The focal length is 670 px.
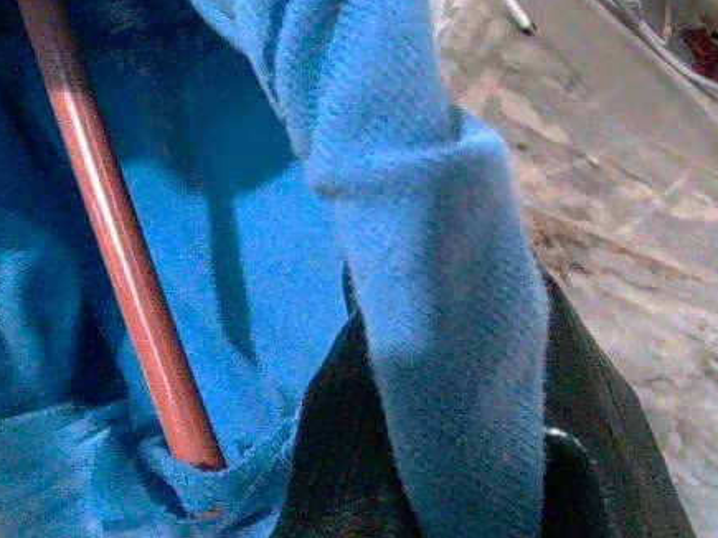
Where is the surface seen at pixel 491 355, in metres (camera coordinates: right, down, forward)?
(0.012, 0.008, 0.059)

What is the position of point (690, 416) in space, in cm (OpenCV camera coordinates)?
(60.5, 26.9, 121.0)

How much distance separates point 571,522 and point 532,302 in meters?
0.02

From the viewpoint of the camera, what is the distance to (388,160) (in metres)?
0.06

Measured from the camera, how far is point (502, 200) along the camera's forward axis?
60 millimetres

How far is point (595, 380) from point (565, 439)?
0.41 inches

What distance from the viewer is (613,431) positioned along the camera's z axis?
6.2 centimetres

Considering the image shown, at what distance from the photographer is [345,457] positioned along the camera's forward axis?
0.06 m

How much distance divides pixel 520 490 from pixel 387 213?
1.07 inches

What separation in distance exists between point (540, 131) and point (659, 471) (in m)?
1.25

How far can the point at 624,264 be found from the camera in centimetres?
124.0

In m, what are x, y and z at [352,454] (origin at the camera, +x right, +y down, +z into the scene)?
(-0.001, 0.017, 0.064)

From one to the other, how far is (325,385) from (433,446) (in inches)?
0.57

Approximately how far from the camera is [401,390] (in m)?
0.06

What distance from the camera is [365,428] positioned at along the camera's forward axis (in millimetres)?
66

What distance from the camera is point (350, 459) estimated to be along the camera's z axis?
0.06 metres

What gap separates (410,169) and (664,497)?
0.124ft

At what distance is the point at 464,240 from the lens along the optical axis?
5.8 cm
